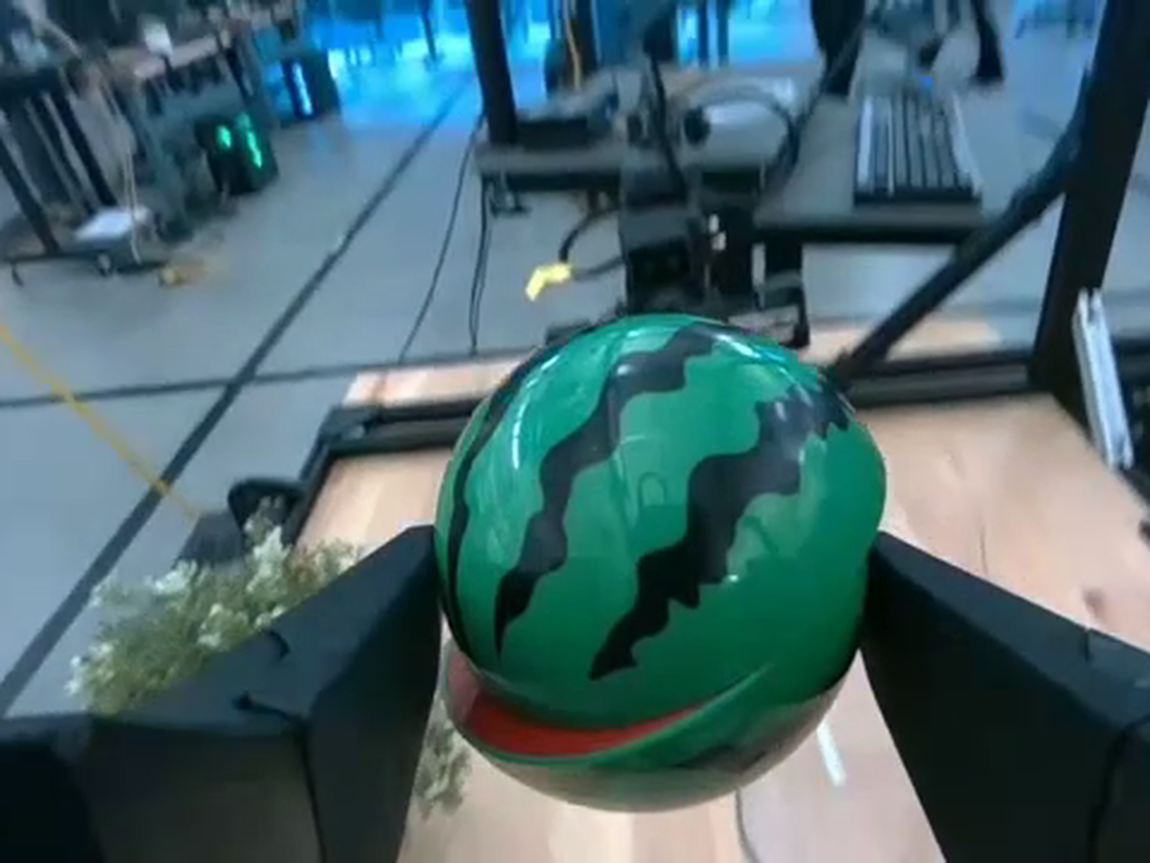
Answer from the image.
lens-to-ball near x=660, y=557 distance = 8.5 cm
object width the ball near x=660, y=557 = 5.3 cm
